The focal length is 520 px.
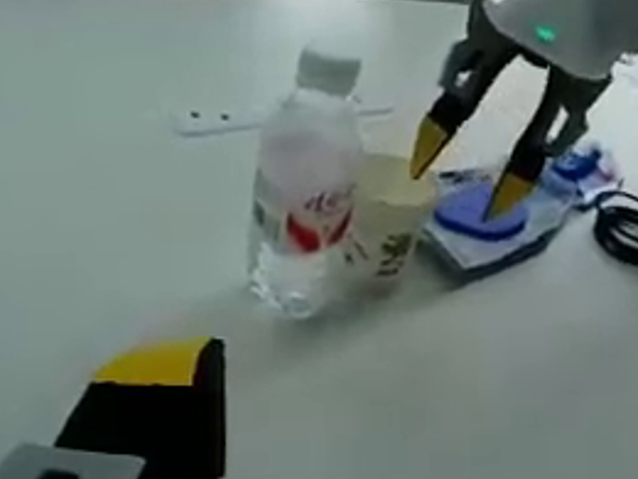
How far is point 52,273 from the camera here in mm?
325

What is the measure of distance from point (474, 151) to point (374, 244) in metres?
0.307

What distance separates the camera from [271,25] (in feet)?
2.814

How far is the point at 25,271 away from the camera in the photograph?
1.048ft

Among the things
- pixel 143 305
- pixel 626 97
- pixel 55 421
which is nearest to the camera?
pixel 55 421

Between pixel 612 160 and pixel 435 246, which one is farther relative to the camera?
pixel 612 160

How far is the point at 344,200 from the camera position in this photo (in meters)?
0.292

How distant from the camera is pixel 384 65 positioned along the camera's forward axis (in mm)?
793

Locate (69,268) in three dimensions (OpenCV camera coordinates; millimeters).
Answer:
(-175, 29, 333)

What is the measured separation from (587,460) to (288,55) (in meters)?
0.672

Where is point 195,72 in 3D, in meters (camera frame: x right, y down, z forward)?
(-0.167, -0.205, 0.634)

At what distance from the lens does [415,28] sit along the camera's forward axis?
1.051 m

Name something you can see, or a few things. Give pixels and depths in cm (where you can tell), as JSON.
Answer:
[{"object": "white table", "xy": [13, 173], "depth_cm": 39.4}, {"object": "white power strip", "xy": [224, 121], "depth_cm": 54.0}, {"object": "clear water bottle", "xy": [310, 183]}, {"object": "paper cup", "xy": [391, 219], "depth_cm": 33.6}, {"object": "blue-and-white packet", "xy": [506, 234], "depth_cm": 44.8}]

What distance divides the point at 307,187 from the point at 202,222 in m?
0.155

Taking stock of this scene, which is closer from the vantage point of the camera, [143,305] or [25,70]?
[143,305]

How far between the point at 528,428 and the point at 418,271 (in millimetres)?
156

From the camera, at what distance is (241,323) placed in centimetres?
33.2

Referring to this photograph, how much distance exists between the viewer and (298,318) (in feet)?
1.129
